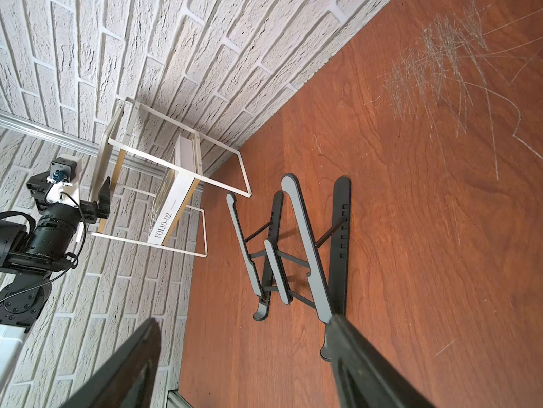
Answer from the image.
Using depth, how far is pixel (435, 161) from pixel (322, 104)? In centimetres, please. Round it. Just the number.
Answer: 27
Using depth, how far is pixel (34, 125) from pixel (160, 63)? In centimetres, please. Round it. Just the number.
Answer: 55
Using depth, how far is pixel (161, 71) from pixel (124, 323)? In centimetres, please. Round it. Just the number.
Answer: 73
